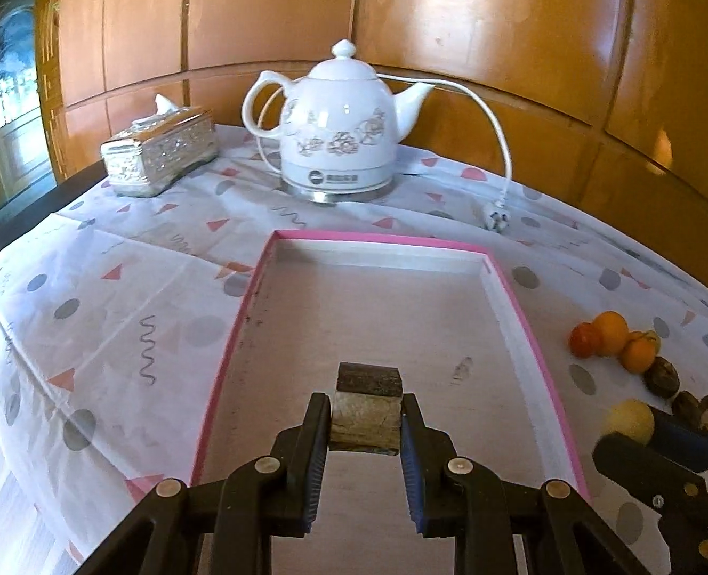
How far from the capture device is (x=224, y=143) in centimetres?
52.3

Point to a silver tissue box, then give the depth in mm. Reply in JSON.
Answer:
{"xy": [159, 150], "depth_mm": 370}

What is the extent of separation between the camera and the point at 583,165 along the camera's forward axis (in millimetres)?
376

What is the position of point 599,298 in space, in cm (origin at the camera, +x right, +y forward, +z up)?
(26.4, 28.0, -0.5)

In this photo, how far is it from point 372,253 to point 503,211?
0.622ft

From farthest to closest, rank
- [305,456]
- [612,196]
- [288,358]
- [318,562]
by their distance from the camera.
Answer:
[612,196] > [288,358] > [318,562] > [305,456]

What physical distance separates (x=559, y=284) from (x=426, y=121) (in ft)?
1.004

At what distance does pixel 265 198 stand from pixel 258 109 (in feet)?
0.906

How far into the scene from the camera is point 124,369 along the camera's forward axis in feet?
0.587

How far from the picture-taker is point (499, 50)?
332mm

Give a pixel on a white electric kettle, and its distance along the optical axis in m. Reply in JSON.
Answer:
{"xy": [335, 131], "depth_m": 0.321}

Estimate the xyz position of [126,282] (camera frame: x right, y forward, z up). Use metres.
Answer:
(-0.209, 0.249, 0.009)

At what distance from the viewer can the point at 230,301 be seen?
238mm

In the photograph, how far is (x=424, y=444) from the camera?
0.272 feet

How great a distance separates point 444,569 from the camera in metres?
0.105

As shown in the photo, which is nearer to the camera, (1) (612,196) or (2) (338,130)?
(2) (338,130)

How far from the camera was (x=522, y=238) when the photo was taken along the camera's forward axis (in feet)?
1.153

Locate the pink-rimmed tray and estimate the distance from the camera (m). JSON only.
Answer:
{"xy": [364, 238], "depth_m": 0.266}

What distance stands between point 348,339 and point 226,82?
0.575 metres

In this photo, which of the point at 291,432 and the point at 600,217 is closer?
the point at 291,432
